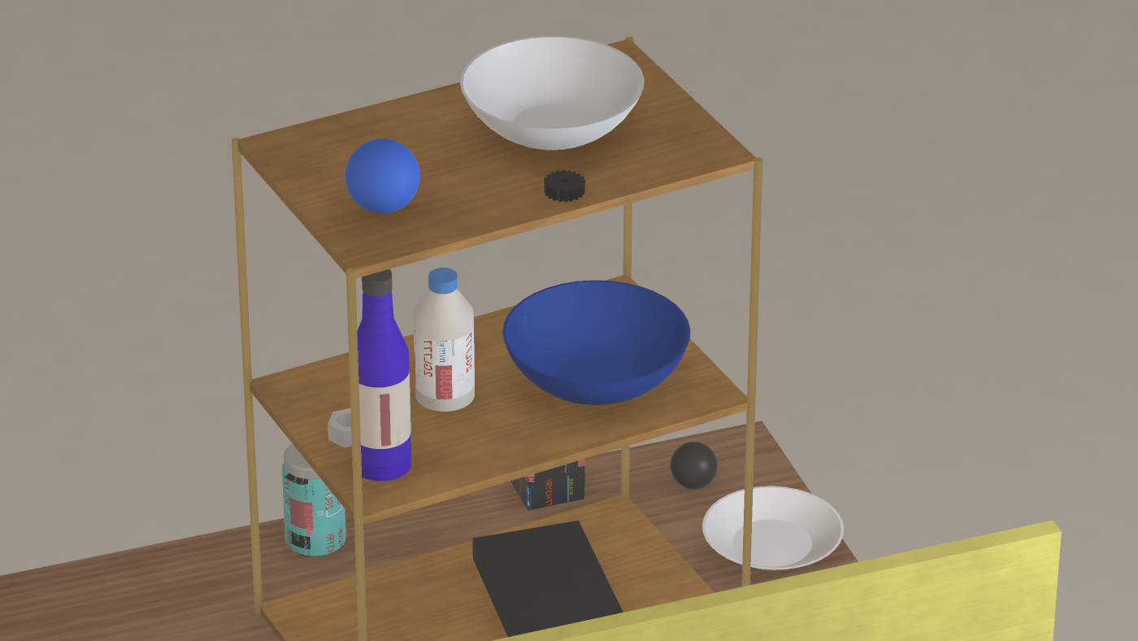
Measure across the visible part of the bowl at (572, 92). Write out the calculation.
Actual span ≈ 18.0 cm
Edge pixels: (462, 92), (640, 92)
Span in the image = 640 − 462 = 178 px
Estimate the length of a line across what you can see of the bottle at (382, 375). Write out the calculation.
Actual span ≈ 5.1 cm
Edge pixels: (358, 376), (409, 374)
Span in the image = √((409 − 358)² + (376 − 374)²) = 51 px
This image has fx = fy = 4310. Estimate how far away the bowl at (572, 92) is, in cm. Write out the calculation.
Distance from the camera = focal length × actual span ÷ span in the image = 4310 × 18.0 ÷ 178 = 435.8 cm
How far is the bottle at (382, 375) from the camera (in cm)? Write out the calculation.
Distance from the camera = focal length × actual span ÷ span in the image = 4310 × 5.1 ÷ 51 = 431.0 cm
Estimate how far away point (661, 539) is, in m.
4.79
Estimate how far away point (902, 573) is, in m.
4.18
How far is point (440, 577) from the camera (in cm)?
473.2
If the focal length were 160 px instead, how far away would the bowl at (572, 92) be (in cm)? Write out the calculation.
Distance from the camera = focal length × actual span ÷ span in the image = 160 × 18.0 ÷ 178 = 16.2 cm
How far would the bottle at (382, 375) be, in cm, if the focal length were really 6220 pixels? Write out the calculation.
Distance from the camera = focal length × actual span ÷ span in the image = 6220 × 5.1 ÷ 51 = 622.0 cm
